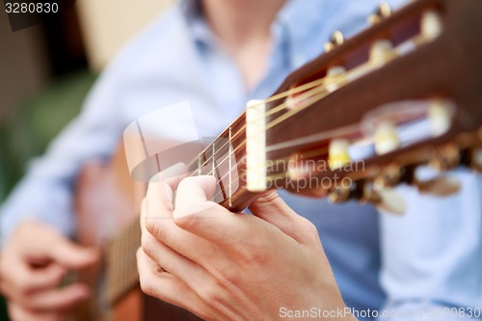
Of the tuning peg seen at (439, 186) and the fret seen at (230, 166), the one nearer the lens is the tuning peg.
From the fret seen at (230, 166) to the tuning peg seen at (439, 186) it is 13.5 cm.
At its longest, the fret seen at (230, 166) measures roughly 4.6 cm.
